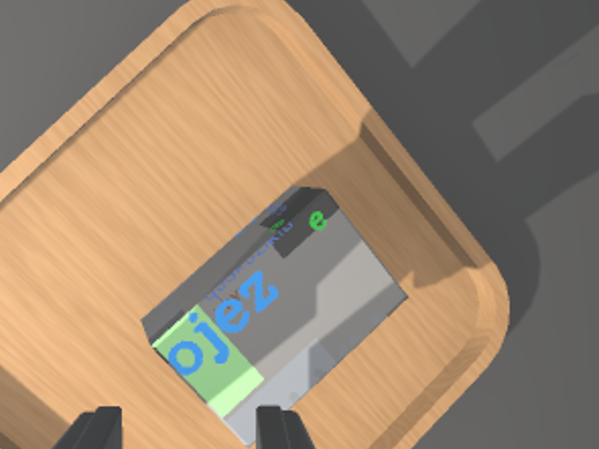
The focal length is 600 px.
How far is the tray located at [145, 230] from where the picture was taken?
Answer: 0.171 meters.
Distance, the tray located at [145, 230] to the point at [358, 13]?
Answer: 0.093 meters.
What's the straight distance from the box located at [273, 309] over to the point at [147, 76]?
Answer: 0.074 meters.
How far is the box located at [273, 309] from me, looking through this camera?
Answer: 0.156 meters.
